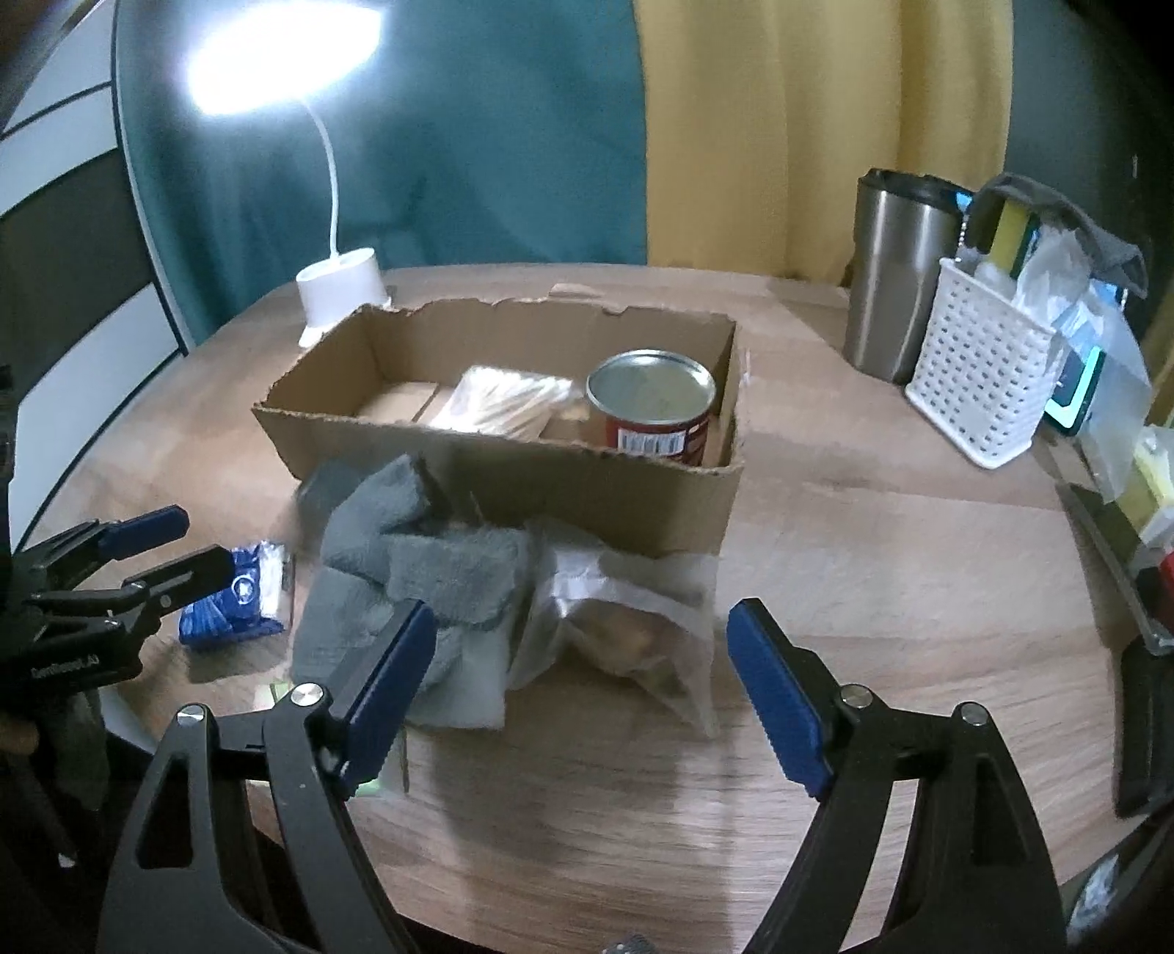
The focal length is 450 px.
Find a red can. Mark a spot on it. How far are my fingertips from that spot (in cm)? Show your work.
Where the fingertips would meet: pixel (586, 604), depth ≈ 12.9 cm
Red can: pixel (654, 398), depth ≈ 18.2 cm
Ahead = object depth - fingertip depth = 18.2 - 12.9 = 5.3 cm
Right of the fingertips ≈ 2.8 cm
Down from the fingertips ≈ -7.0 cm
Distance = √(ahead² + right² + down²) = √(5.3² + 2.8² + (-7.0)²) = 9.2 cm
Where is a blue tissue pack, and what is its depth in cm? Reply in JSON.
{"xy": [254, 604], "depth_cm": 17.4}
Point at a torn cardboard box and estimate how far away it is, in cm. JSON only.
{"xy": [360, 398], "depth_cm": 30.1}
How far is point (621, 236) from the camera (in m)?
0.47
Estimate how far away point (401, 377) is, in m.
0.32
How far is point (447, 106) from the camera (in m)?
0.36
